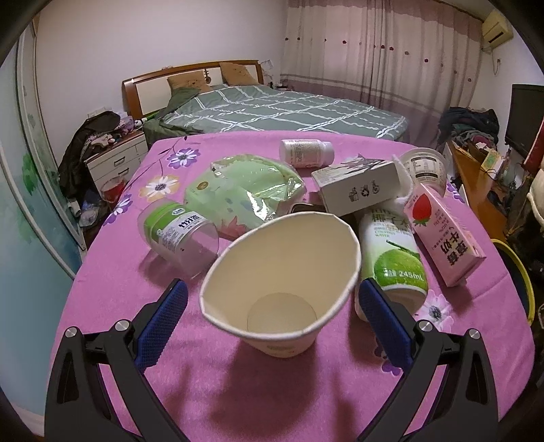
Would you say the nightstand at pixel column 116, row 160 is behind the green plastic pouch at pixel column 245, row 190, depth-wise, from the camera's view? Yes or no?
Yes.
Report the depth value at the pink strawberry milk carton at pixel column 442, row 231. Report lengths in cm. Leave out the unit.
16
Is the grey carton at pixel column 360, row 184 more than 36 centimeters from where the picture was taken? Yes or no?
No.
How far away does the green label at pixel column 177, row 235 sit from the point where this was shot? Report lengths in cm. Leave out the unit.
16
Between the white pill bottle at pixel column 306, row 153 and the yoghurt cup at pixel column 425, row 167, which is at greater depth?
white pill bottle
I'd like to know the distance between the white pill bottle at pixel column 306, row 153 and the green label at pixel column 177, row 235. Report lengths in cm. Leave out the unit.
23
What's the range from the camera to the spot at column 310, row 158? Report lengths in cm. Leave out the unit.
31
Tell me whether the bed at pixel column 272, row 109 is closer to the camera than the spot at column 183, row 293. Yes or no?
No.
